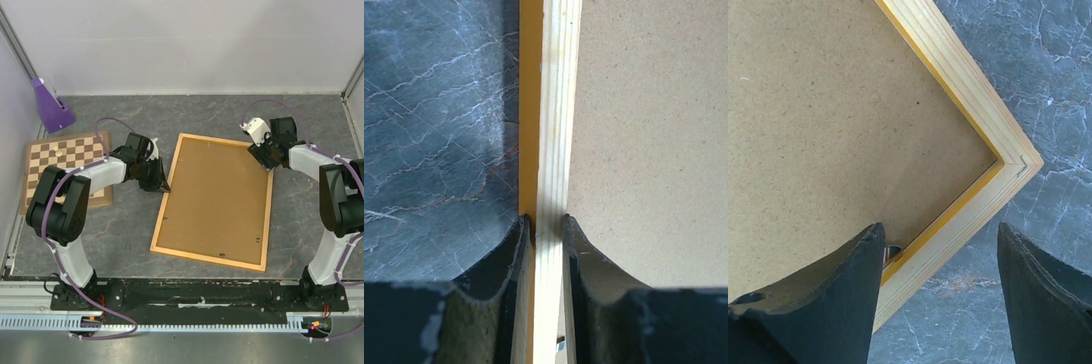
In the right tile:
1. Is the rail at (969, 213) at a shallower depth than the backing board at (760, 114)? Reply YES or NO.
NO
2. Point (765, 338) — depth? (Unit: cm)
5.3 cm
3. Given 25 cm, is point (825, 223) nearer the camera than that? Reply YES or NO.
YES
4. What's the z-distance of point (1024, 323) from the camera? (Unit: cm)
9.6 cm
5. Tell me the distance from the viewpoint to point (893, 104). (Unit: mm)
152 mm
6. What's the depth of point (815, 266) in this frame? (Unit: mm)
99 mm
